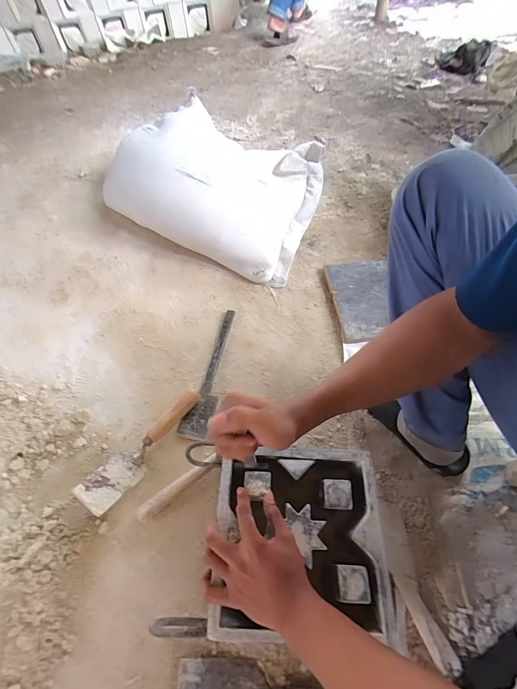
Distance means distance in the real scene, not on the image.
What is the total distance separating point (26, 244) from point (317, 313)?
0.902 meters

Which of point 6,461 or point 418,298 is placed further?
point 6,461

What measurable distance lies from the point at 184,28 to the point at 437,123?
1470 millimetres

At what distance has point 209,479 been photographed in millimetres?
580

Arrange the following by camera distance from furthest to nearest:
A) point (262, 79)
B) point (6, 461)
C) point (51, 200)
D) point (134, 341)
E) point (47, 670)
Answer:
point (262, 79) > point (51, 200) > point (134, 341) > point (6, 461) > point (47, 670)

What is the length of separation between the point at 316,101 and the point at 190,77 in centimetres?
62.5

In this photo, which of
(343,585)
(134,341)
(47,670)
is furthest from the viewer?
(134,341)

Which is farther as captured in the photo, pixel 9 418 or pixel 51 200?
pixel 51 200

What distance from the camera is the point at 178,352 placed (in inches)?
28.71

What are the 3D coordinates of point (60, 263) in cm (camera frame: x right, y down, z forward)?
(-57.3, -23.5, 89.6)

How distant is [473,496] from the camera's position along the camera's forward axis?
1.858 ft

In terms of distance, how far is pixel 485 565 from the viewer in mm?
519

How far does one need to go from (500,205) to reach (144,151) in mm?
845

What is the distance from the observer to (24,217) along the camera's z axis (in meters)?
0.993

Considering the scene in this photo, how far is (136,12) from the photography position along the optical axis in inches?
61.41

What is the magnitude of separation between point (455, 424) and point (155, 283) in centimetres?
74.7

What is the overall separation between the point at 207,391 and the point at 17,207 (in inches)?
36.87

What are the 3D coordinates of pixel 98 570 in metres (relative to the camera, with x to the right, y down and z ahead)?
(-0.267, 0.376, 0.516)

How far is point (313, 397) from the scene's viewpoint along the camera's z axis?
361 mm

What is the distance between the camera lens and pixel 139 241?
926mm

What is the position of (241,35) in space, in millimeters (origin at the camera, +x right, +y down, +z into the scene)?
(-94, -1678, 1679)

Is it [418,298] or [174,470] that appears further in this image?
[174,470]

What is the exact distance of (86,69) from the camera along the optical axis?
5.012 feet
